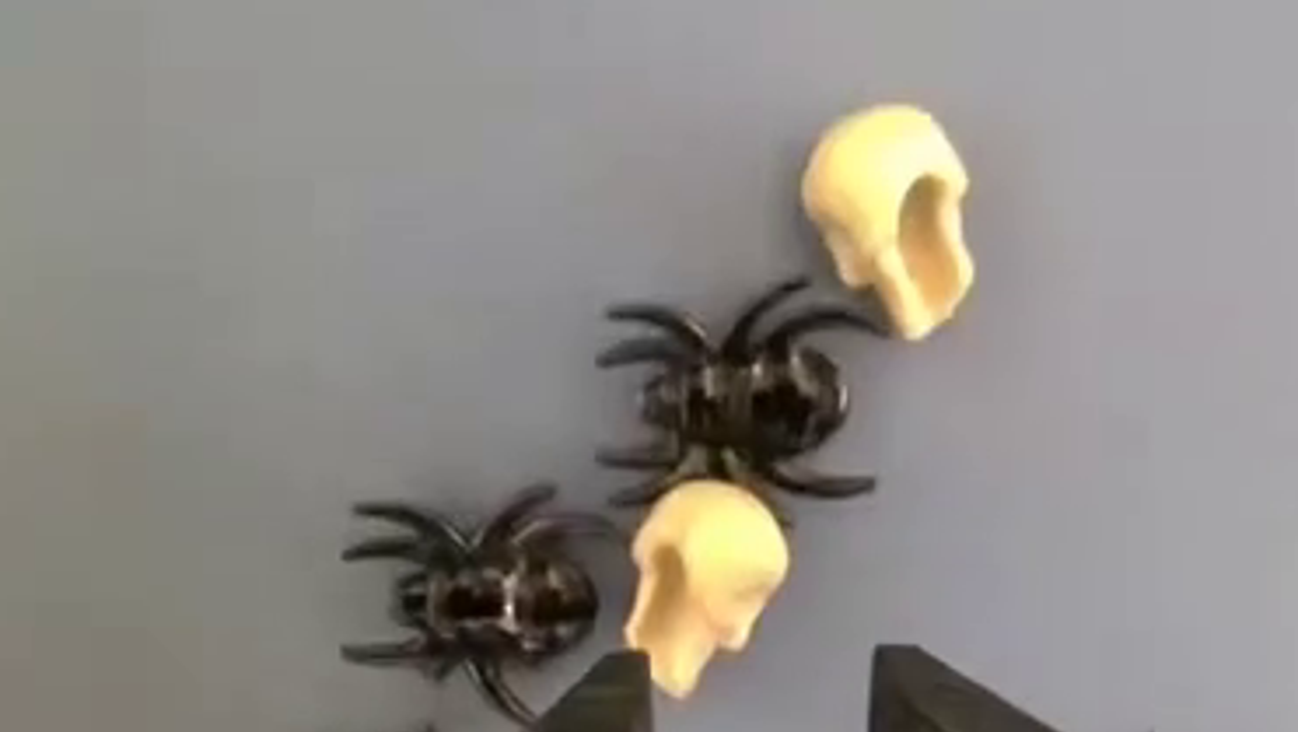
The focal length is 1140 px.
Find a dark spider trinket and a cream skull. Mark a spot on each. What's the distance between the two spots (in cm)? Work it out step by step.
Dark spider trinket: pixel (491, 597), depth ≈ 12.8 cm
Cream skull: pixel (886, 180), depth ≈ 11.2 cm
Offset in the image plane ≈ 5.9 cm
Depth offset = 12.8 - 11.2 = 1.6 cm
Straight-line distance = sqrt(offset in the image plane^2 + depth offset^2) = sqrt(5.9^2 + 1.6^2) = 6.1 cm
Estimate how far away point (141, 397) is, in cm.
12.6
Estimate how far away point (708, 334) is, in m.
0.13
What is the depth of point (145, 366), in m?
0.13
